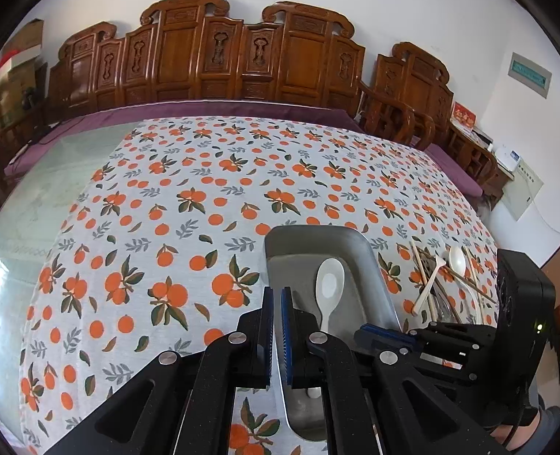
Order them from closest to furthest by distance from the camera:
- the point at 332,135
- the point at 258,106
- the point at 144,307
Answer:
the point at 144,307, the point at 332,135, the point at 258,106

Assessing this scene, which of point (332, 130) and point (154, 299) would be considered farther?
point (332, 130)

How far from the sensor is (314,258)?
282 millimetres

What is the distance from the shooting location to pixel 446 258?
13.18 inches

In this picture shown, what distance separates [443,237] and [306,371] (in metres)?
0.453

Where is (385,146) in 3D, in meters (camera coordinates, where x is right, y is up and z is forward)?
(0.336, 0.262, 0.633)

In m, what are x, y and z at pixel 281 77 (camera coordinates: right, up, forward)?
(0.009, 0.828, 1.041)

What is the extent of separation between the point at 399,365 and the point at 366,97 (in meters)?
1.336

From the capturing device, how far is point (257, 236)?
29.7 cm

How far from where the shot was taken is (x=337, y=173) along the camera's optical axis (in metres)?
0.446

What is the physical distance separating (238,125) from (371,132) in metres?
0.737

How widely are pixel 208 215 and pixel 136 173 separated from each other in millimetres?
193

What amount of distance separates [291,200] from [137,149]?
36.9 centimetres

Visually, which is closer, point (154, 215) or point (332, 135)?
point (154, 215)

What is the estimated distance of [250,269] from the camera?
0.260 m

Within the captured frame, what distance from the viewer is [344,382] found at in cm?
5.5

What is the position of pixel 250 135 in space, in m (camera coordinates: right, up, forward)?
(-0.069, 0.223, 0.506)

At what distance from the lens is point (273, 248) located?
261mm

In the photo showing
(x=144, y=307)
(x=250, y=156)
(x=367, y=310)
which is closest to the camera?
(x=144, y=307)

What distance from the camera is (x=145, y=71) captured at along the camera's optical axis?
0.876m

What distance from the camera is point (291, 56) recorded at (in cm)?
97.5

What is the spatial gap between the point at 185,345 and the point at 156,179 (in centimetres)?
28.7

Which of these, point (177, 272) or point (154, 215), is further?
point (154, 215)
